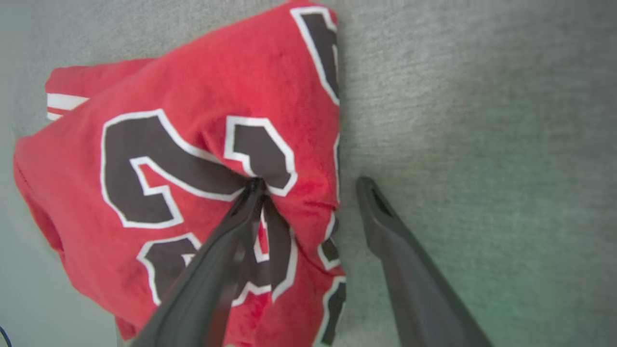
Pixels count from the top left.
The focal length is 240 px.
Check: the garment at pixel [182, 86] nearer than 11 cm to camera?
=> Yes
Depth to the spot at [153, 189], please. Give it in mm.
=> 85 mm
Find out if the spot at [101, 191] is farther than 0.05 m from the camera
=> Yes
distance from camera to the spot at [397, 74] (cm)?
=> 7.4 cm
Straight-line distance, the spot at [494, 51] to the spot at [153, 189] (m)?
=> 0.116 m
